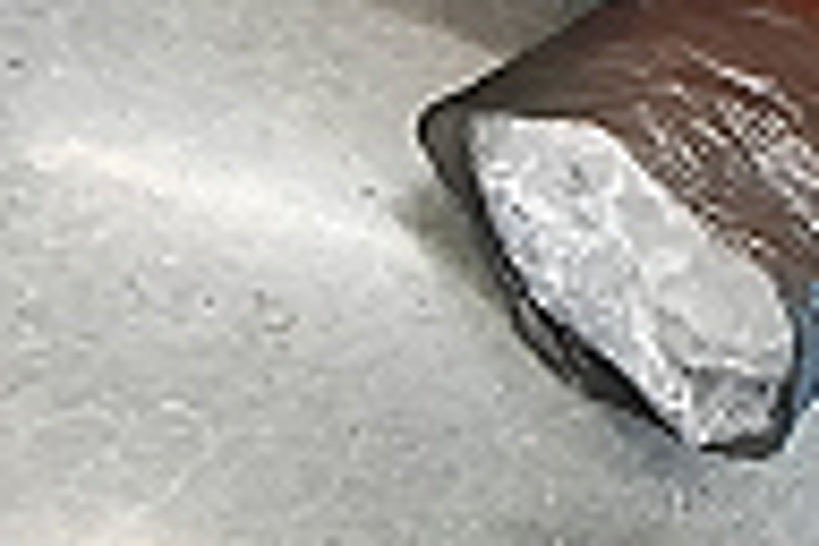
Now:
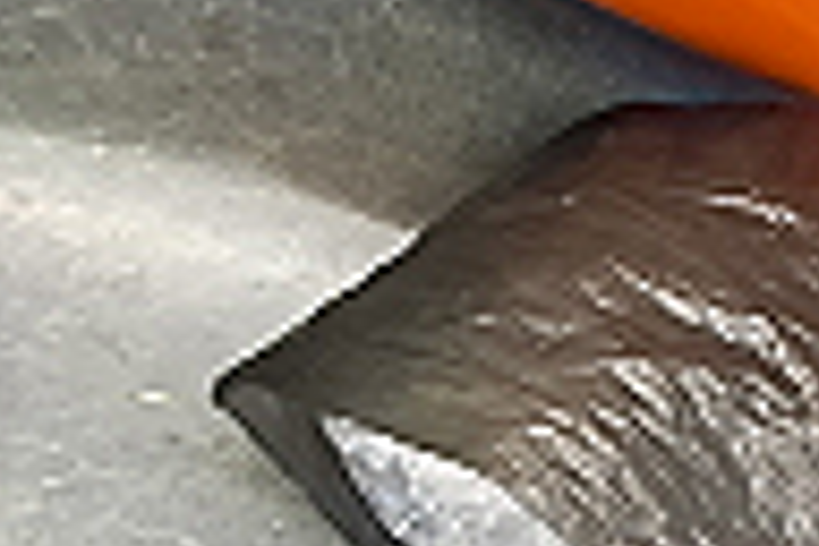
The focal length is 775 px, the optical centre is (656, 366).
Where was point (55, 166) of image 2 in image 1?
[297, 2]
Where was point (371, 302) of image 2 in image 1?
[522, 60]
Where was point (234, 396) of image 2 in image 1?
[433, 131]
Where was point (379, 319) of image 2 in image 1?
[529, 65]
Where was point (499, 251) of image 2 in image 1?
[602, 30]
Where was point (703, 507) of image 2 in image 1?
[730, 175]
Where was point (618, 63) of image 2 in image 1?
out of view
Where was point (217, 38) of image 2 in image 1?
out of view
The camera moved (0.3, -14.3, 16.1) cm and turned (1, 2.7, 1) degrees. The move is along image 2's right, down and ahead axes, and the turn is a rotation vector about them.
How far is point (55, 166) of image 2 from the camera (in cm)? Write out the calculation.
In image 1: (297, 2)
Lens distortion: small
Corrected for the turn = (297, 2) rotated by (-1, -2.7, -1) degrees = (248, 17)
Disparity in x = 248 - 55 = 193 px
Pixels from centre = 248 - 656 = -408 px
Depth = (focal length * move right - pixels from centre * move ahead) / disparity = (775 * 0.3 - (-408) * 16.1) / 193 = (232.5 - (-6568.8)) / 193 = 6801.3 / 193 = 35.2 cm
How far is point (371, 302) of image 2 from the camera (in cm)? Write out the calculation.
In image 1: (522, 60)
Lens distortion: small
Corrected for the turn = (522, 60) rotated by (-1, -2.7, -1) degrees = (480, 75)
Disparity in y = 75 - 302 = -227 px
Pixels from centre = 75 - 366 = -291 px
Depth = (focal length * move down - pixels from centre * move ahead) / disparity = (775 * (-14.3) - (-291) * 16.1) / (-227) = (-11082.5 - (-4685.1)) / (-227) = -6397.4 / (-227) = 28.2 cm
